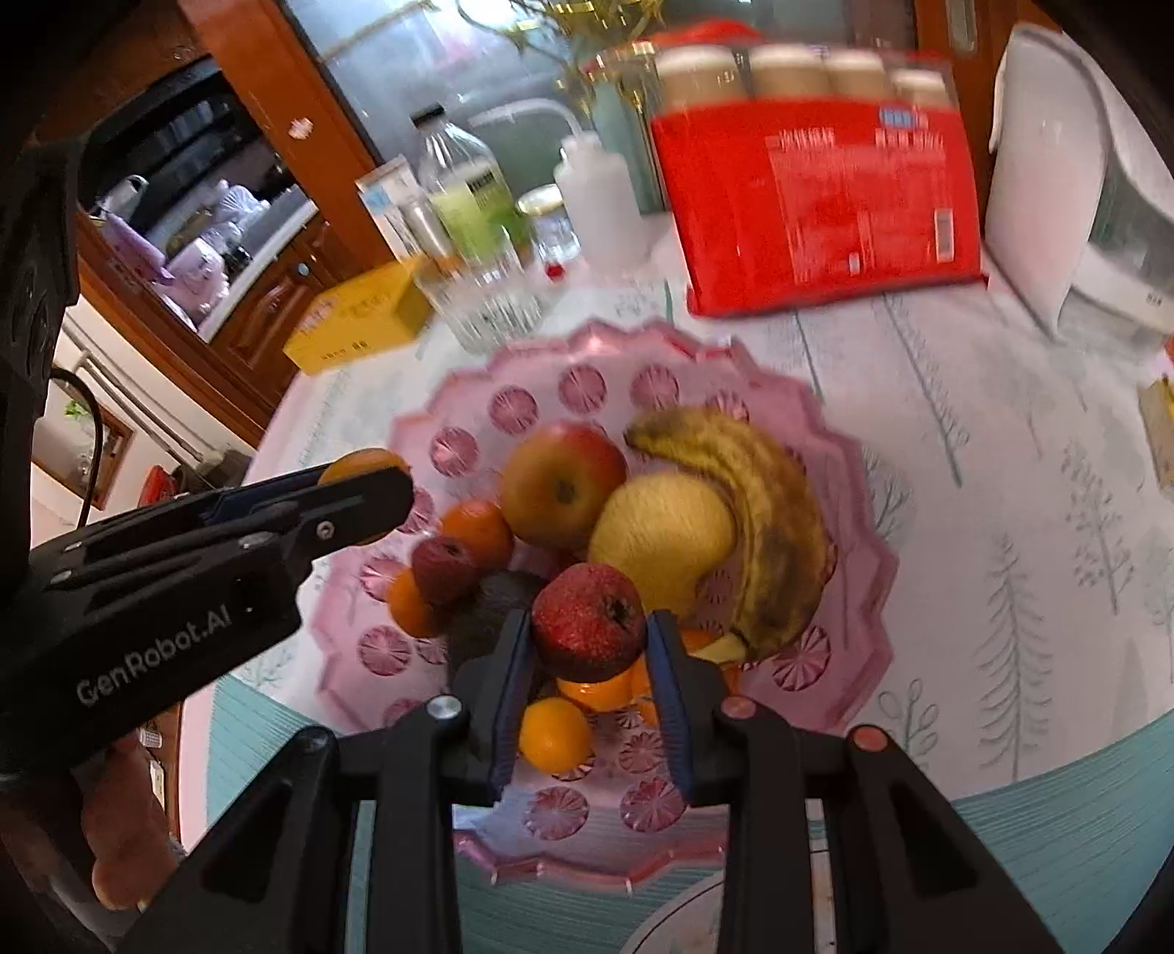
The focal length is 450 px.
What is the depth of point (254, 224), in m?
0.90
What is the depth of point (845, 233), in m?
0.23
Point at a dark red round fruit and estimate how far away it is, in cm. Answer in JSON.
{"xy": [588, 614], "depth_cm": 11.3}
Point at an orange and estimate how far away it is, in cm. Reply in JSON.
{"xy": [556, 730], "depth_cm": 17.1}
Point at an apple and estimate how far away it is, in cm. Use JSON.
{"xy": [560, 478], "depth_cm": 21.2}
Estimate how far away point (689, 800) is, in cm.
6.7
